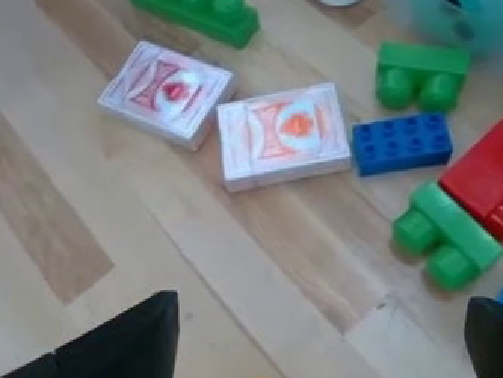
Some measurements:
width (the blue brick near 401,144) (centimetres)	3.7
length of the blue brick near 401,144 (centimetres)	6.4
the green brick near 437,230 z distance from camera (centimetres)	30.8
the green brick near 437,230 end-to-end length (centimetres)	5.9
